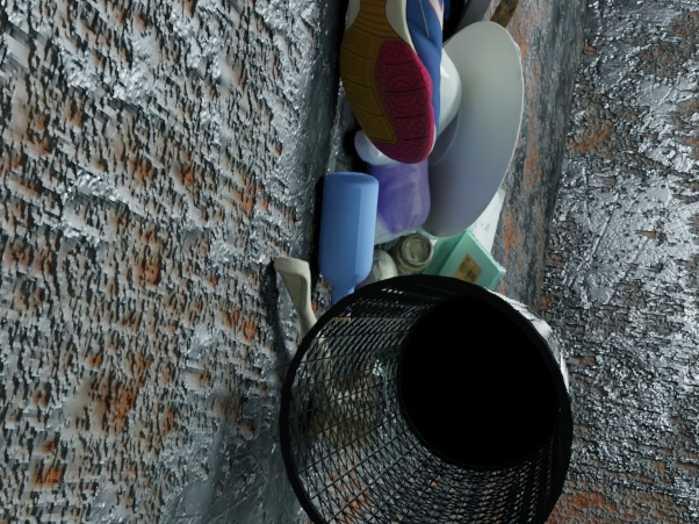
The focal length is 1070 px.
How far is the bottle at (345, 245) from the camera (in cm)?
93.4
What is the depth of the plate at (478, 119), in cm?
109.8
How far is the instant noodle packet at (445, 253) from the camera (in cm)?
127.5
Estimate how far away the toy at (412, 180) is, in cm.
102.4
